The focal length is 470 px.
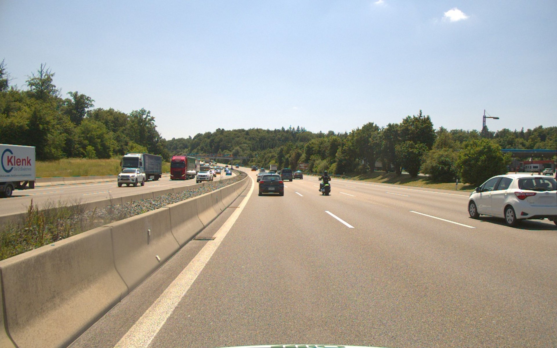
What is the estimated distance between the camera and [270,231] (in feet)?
40.6

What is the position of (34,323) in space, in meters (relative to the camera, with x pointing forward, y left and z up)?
(3.78, 2.01, -1.17)

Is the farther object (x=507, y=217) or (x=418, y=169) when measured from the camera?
(x=418, y=169)

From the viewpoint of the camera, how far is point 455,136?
71.3 meters

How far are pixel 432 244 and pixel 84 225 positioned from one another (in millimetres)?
7028

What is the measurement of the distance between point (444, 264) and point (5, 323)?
21.7 feet

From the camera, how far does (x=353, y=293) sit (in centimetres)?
605

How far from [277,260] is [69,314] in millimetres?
4476

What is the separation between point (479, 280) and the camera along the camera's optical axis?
6792 mm

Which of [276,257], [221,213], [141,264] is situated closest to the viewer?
[141,264]

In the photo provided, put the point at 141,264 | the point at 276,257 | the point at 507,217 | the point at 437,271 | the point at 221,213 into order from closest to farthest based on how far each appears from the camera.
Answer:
the point at 141,264, the point at 437,271, the point at 276,257, the point at 507,217, the point at 221,213

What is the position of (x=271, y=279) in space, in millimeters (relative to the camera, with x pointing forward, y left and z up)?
(6875, 174, -1513)

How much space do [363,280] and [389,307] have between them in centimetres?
137

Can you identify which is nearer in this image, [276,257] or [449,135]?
[276,257]

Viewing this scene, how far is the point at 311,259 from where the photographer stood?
332 inches

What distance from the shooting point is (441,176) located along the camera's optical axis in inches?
2498

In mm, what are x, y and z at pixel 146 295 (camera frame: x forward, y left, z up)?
(5834, 1694, -1477)

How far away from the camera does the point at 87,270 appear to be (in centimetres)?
502

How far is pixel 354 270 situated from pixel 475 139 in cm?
5394

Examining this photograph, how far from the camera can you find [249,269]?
770cm

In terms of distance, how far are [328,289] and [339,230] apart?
6434 mm

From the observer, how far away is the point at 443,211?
1896cm

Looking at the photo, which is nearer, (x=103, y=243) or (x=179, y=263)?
(x=103, y=243)
